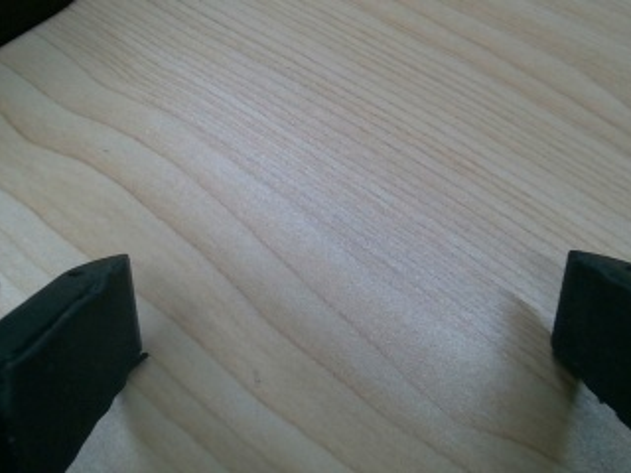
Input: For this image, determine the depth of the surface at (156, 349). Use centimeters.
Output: The depth is 9.4 cm.
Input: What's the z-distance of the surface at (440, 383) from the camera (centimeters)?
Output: I'd estimate 9.2 cm.
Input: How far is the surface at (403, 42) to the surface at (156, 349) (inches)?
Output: It comes to 4.7 in.
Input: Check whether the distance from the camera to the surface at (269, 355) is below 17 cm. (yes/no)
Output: yes
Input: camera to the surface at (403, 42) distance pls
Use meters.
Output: I'd say 0.141 m.
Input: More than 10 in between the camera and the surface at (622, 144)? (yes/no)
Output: no
